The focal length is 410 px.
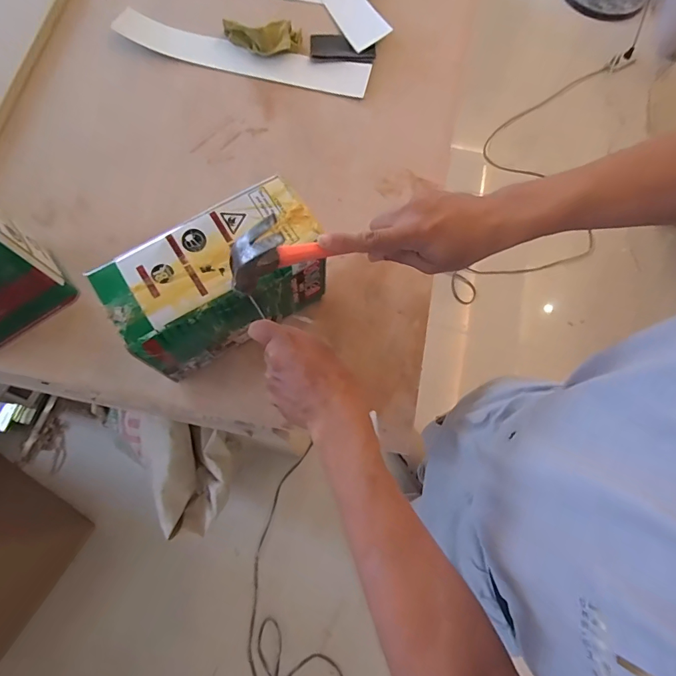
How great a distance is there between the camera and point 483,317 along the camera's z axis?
1.408m

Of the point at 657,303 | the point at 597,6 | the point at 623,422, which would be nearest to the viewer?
the point at 623,422

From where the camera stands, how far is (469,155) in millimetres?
2323

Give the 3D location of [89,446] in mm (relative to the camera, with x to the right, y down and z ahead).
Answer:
(-774, 337, 1272)

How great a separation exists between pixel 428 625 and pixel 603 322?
1.432m

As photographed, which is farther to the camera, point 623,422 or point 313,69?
point 313,69

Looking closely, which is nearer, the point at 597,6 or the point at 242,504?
the point at 242,504

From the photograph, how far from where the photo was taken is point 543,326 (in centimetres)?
139.7

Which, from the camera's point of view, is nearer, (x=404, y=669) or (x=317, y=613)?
(x=404, y=669)

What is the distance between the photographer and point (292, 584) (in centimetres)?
114.1

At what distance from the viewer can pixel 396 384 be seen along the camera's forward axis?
1.763 ft

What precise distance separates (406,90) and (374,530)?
2.319 ft

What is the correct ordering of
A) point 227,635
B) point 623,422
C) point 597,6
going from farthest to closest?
point 597,6 → point 227,635 → point 623,422

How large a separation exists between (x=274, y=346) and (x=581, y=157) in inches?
80.47

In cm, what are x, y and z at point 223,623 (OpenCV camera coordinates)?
(-31.1, 77.8, 111.3)

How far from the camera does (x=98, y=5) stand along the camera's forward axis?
2.268 feet

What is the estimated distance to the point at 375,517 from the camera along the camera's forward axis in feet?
0.980

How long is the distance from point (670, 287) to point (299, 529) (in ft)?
4.554

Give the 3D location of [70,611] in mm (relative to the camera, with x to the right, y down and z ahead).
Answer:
(-719, 737, 1100)

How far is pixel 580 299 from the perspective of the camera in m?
1.405

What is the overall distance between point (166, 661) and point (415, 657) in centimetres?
119.0

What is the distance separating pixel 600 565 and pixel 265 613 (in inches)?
46.05

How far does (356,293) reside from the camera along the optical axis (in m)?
0.569
